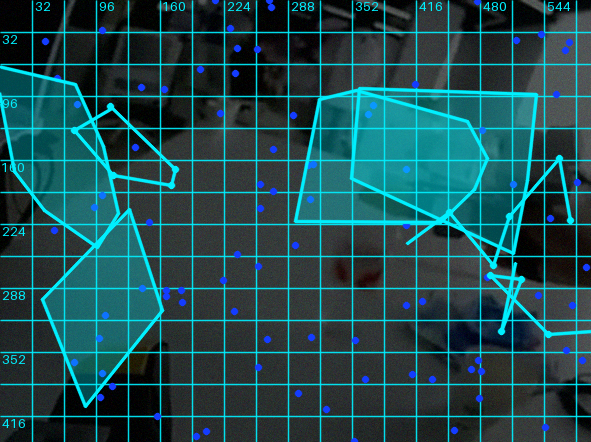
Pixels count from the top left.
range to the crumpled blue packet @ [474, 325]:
0.46 meters
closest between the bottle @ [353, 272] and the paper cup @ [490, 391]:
The paper cup
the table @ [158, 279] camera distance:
0.44 meters
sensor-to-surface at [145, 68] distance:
2.51 meters
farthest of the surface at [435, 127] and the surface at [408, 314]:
The surface at [435, 127]
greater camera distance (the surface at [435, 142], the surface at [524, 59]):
The surface at [524, 59]
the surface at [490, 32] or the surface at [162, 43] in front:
The surface at [162, 43]
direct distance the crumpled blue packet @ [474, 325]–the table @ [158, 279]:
0.39 meters
